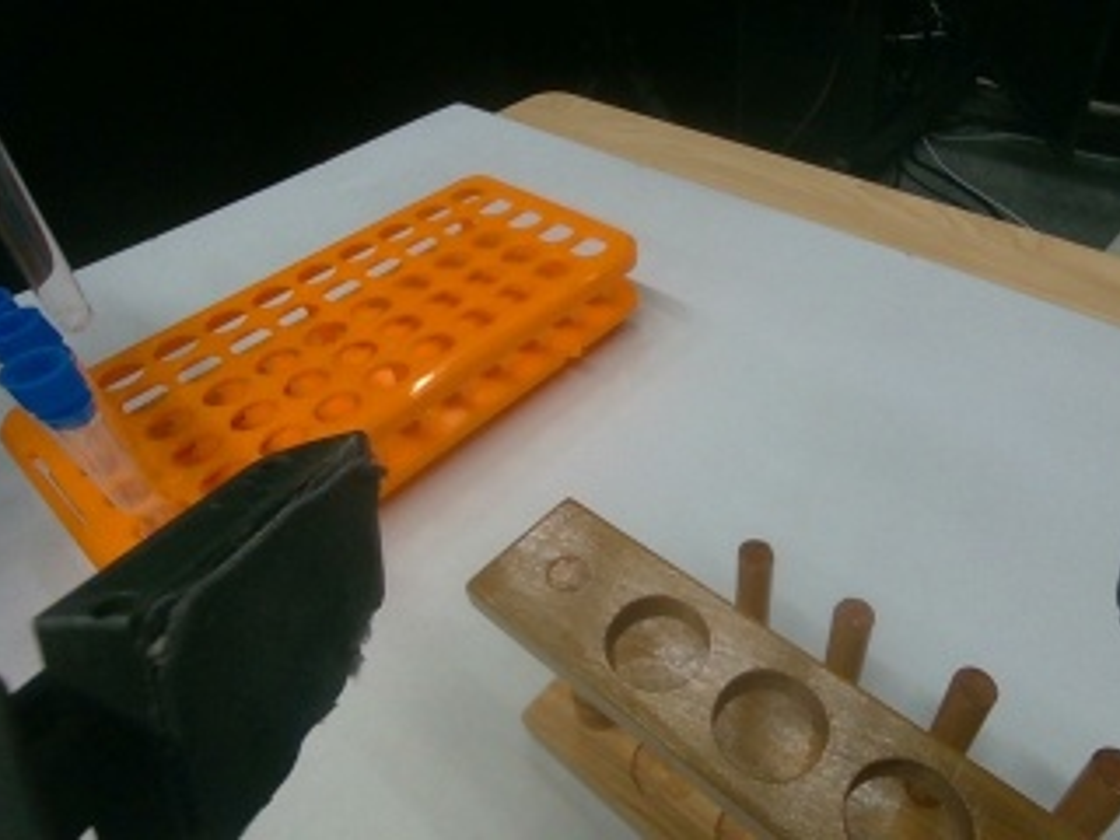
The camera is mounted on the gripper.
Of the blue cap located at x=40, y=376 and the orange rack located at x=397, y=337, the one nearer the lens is the blue cap.
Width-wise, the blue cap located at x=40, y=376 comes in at 0.016 m.
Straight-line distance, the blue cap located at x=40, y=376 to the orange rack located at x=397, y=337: 0.132 m.
